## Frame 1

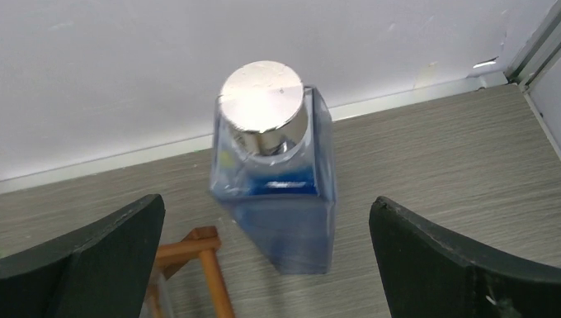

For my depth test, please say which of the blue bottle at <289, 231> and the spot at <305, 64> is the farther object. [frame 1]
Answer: the spot at <305, 64>
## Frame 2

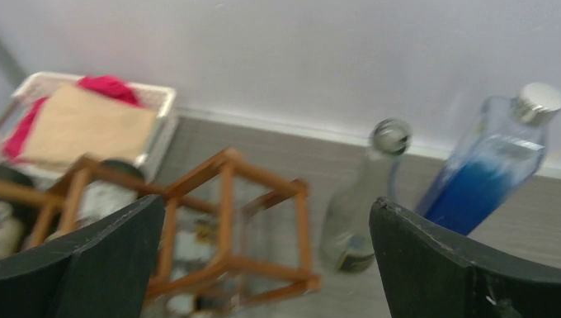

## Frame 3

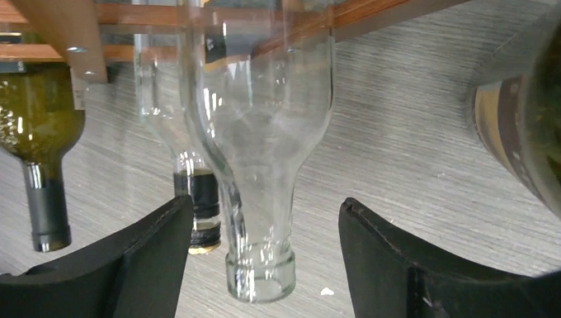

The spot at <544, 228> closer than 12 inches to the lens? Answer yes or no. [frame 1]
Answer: no
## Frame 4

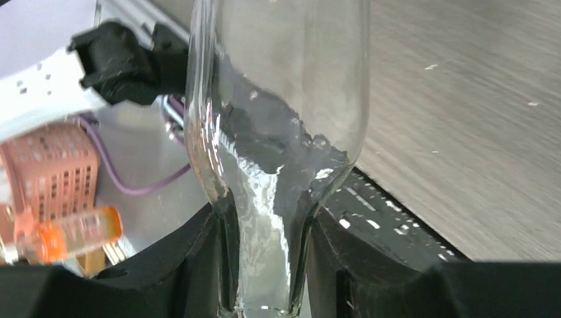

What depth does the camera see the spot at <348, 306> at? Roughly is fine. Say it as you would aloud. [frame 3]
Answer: eleven inches
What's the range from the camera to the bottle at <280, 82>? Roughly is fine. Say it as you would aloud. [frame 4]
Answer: four inches
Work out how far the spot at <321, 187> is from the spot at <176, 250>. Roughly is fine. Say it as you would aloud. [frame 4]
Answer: two inches
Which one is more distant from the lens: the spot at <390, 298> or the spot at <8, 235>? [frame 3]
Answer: the spot at <8, 235>
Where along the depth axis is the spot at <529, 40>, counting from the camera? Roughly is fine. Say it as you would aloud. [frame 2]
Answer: eighteen inches
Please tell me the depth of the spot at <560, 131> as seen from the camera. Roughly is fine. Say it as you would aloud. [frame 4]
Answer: ten inches
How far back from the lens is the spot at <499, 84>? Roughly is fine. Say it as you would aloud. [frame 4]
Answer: eleven inches
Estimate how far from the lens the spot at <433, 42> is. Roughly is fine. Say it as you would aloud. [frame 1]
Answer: seventeen inches
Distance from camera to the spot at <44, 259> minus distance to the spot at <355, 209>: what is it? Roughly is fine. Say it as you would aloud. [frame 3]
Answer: twelve inches
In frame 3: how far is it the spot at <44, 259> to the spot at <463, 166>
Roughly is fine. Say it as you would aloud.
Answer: nineteen inches
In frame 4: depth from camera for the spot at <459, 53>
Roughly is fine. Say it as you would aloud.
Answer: eleven inches
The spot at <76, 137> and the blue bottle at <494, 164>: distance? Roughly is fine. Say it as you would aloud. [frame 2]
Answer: twenty-three inches
